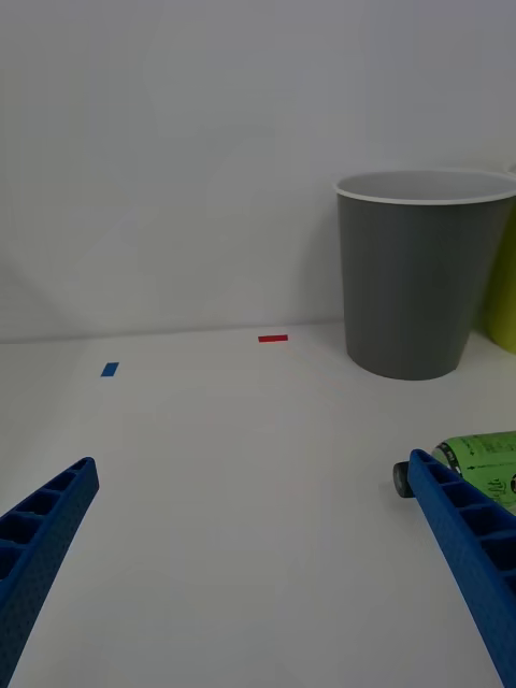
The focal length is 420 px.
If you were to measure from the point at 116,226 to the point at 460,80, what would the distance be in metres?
0.488

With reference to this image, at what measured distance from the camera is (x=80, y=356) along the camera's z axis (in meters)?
0.642

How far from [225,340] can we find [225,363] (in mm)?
68

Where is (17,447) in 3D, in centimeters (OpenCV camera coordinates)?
(-26.8, 11.4, 47.1)

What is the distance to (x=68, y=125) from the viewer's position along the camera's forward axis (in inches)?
20.98

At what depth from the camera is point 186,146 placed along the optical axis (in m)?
0.550

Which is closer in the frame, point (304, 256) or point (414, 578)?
point (414, 578)

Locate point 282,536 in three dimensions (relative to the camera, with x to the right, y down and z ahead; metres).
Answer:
(0.022, 0.163, 0.360)

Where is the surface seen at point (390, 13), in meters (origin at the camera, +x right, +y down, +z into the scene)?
(0.156, -0.386, 0.486)

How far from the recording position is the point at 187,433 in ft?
1.568

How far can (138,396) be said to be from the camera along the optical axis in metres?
0.545

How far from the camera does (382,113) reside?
1.764ft

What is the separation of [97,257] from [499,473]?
22.27 inches

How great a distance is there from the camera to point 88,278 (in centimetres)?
63.7

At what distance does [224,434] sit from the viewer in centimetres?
47.3

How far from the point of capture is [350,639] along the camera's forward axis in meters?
0.289

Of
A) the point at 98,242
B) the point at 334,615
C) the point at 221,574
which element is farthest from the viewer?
the point at 98,242

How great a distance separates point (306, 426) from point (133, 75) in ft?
1.536

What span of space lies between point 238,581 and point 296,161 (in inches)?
19.51

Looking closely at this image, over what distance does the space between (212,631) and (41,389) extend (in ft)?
1.320

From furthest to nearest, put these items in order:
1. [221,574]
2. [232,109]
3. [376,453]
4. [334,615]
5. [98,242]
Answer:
[98,242] → [232,109] → [376,453] → [221,574] → [334,615]

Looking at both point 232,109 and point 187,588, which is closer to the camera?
point 187,588

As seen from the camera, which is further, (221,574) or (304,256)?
(304,256)
